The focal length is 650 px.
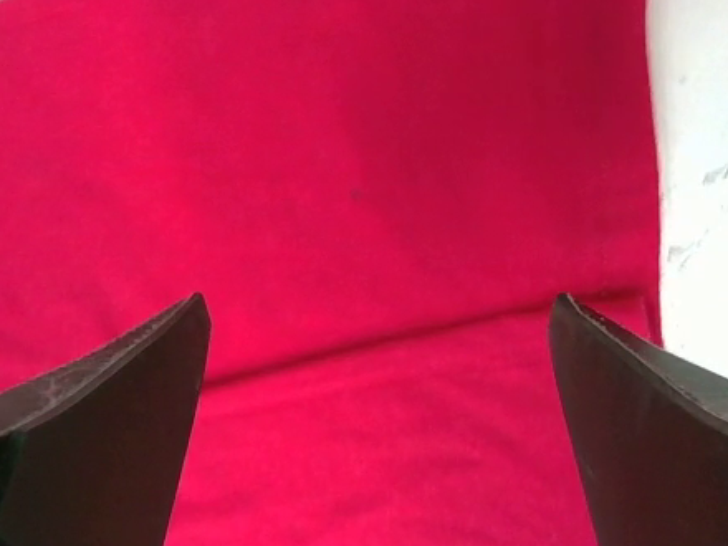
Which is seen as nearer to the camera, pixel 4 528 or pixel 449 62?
pixel 4 528

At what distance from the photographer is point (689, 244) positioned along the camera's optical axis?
0.628 ft

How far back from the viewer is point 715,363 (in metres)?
0.20

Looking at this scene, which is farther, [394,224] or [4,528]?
[394,224]

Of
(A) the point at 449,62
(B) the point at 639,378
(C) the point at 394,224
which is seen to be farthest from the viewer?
(C) the point at 394,224

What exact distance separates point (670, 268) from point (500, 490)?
0.322 ft

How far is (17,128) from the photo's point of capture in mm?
229

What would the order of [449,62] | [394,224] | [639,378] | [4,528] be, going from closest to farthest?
[4,528]
[639,378]
[449,62]
[394,224]

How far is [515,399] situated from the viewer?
219mm

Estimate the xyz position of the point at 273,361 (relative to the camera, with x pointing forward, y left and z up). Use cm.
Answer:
(23.6, 3.2, -3.1)

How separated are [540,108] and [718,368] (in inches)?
3.94

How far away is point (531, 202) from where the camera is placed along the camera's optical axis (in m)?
0.20

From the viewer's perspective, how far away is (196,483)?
0.864ft

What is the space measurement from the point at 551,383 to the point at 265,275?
4.05 inches

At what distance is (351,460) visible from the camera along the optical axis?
0.24m

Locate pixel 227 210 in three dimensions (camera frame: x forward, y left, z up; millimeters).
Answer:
(221, 46, 21)

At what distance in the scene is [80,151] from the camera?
22.7cm

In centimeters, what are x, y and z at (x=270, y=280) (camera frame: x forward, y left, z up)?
(22.6, 3.2, -0.2)

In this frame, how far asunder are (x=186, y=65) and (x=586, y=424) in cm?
16.2

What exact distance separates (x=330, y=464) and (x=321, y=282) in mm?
72

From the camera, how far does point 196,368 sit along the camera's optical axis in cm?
14.4

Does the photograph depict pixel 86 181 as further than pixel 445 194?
Yes
